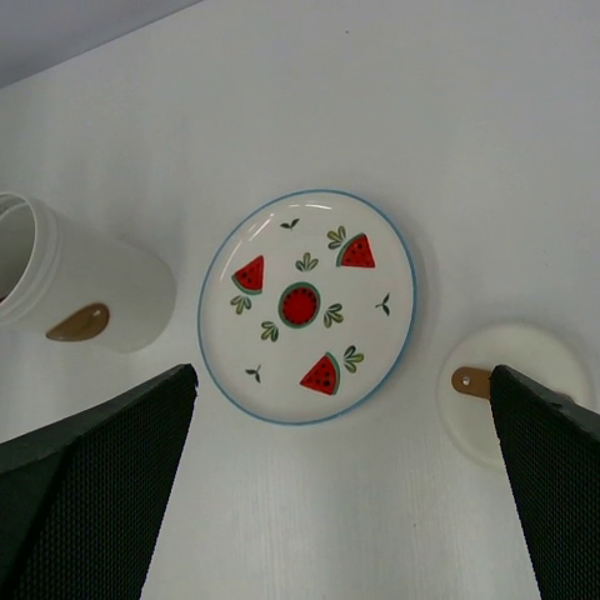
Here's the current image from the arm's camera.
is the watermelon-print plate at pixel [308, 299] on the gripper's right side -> No.
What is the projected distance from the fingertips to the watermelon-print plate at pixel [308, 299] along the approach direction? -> 19.7 centimeters.
